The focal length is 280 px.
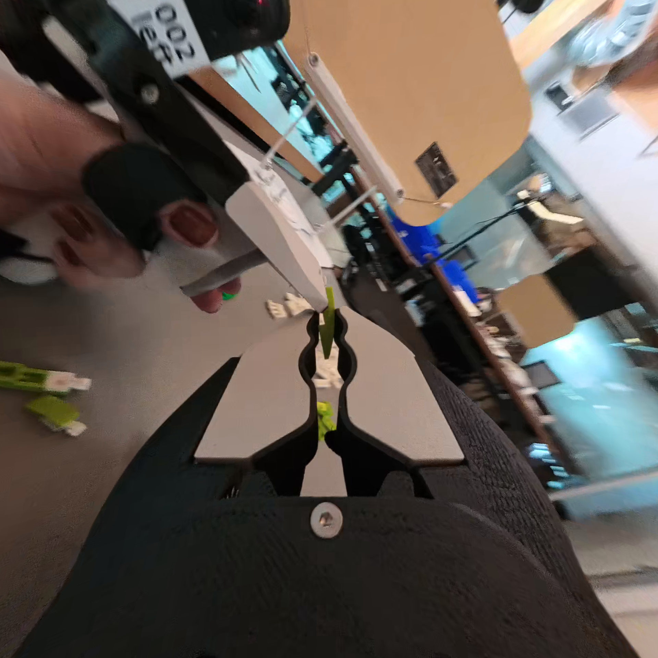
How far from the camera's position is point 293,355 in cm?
9.6

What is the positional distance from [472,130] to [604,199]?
149.47 inches

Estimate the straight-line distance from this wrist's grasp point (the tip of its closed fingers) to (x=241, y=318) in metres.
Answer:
0.131

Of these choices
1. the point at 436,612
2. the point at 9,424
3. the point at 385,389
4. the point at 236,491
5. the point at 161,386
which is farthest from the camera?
the point at 161,386

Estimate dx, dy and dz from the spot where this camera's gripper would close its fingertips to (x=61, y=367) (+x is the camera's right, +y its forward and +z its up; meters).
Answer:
(-0.126, -0.014, -0.026)

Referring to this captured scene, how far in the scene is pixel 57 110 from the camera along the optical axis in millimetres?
94

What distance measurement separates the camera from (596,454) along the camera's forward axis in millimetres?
3030

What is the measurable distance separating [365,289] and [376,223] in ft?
4.816

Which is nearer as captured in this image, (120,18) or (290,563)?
(290,563)

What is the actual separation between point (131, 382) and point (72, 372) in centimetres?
2.5

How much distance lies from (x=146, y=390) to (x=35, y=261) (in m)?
0.077

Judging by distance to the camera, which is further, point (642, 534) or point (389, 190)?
point (642, 534)

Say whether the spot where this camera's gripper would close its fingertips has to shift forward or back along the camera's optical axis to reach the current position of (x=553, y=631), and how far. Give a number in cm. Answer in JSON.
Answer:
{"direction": "back", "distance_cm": 10.6}

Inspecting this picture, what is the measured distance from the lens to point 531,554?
0.049 meters

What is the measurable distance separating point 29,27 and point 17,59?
0.016 metres

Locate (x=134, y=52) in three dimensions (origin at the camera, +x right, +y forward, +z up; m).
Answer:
(-0.059, 0.084, 0.084)

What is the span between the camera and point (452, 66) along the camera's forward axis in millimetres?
366

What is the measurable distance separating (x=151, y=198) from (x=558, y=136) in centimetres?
445.2

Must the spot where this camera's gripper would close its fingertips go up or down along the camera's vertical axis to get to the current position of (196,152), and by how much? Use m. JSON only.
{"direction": "up", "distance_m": 0.051}

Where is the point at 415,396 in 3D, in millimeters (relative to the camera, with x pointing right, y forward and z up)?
(25, 80, -20)

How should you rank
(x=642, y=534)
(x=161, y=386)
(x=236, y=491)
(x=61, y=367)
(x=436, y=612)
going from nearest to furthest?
(x=436, y=612)
(x=236, y=491)
(x=61, y=367)
(x=161, y=386)
(x=642, y=534)

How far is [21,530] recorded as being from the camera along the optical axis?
98mm

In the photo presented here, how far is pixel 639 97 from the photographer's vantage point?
2714 mm

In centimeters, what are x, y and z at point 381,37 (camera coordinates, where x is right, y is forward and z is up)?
(6.6, 34.3, 36.3)

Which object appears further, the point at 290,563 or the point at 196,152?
the point at 196,152

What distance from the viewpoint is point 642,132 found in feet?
8.931

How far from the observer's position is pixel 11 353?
0.391 ft
